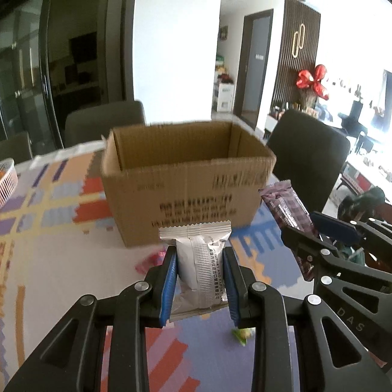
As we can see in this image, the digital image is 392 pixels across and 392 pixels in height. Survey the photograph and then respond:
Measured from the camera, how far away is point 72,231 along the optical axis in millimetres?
304

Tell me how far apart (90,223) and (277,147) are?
790 millimetres

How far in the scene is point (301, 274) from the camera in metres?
0.259

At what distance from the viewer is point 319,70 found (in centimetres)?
174.7

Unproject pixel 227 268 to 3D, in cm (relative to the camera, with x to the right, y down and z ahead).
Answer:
(1.7, 3.9, 9.3)

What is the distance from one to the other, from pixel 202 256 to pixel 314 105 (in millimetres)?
3021

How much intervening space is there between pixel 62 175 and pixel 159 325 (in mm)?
556

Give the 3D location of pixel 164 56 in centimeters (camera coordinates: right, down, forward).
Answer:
(-22.0, -98.1, 101.8)

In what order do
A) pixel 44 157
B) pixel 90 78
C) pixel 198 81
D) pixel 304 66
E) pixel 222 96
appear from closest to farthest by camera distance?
pixel 44 157
pixel 198 81
pixel 304 66
pixel 90 78
pixel 222 96

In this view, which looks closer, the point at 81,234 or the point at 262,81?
the point at 81,234

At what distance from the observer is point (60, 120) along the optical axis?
8.246 ft

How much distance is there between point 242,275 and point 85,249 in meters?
0.298

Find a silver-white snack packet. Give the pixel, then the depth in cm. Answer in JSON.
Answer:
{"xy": [199, 262], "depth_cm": 10.4}

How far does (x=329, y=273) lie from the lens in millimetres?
88

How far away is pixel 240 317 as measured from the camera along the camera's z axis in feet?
0.201

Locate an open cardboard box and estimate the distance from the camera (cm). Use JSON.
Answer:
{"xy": [184, 181], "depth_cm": 22.2}

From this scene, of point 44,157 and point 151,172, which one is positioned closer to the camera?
point 151,172

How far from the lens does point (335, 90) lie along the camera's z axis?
80.75 inches

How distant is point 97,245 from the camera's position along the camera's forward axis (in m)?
0.288
